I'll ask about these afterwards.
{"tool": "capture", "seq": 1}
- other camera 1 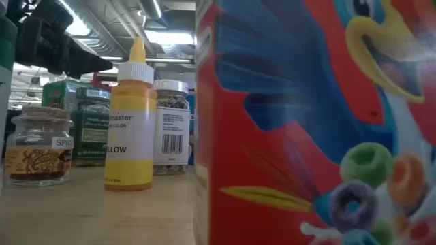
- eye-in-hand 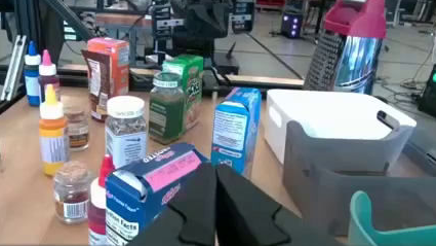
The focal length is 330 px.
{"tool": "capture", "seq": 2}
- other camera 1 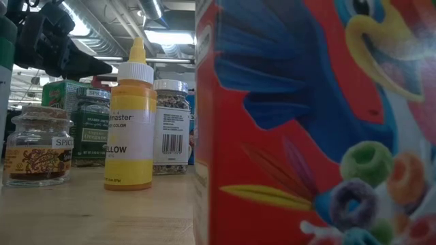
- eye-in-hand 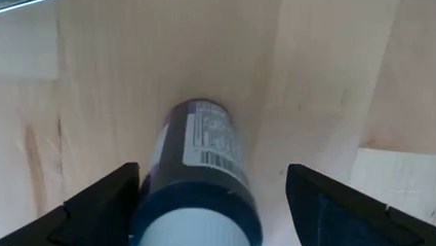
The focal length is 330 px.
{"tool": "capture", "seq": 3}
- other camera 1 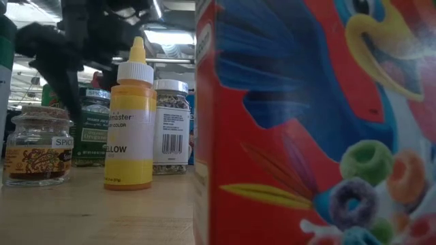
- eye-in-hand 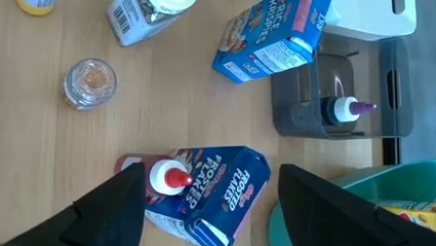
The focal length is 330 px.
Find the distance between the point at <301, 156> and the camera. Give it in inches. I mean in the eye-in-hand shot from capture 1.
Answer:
around 16.0 in
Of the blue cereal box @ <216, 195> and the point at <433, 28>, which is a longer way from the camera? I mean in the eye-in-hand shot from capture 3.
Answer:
the point at <433, 28>
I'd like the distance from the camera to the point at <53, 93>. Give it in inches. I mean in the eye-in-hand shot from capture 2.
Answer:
around 5.8 in
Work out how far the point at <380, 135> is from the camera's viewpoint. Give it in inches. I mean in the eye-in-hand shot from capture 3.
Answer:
around 20.2 in
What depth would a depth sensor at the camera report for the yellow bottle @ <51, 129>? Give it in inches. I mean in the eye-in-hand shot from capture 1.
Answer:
around 15.3 in
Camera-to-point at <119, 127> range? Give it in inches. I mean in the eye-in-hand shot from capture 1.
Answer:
around 15.0 in
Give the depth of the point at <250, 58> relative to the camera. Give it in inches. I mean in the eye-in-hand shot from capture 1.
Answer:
around 151.0 in
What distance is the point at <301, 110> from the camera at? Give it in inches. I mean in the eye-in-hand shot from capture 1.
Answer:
around 23.5 in
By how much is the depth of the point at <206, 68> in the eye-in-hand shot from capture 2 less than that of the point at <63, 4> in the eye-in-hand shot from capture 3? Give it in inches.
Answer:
6.4 in
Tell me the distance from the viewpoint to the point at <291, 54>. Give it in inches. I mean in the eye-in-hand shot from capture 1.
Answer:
around 158.5 in
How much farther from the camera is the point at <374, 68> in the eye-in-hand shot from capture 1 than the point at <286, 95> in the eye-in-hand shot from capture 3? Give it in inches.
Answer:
7.9 in
